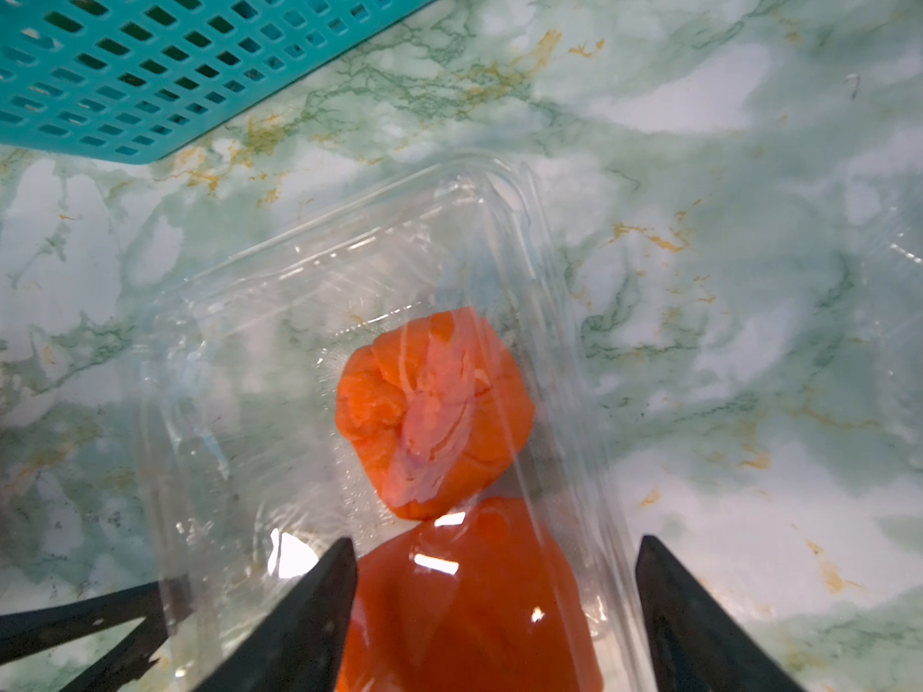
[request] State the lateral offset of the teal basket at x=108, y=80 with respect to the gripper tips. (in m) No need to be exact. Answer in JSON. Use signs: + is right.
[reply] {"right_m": -0.14}
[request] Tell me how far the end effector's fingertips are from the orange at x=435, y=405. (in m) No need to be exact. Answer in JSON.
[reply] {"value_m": 0.04}
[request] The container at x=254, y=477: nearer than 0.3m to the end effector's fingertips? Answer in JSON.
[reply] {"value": true}
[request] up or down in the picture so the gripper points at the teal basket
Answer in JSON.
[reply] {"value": "up"}
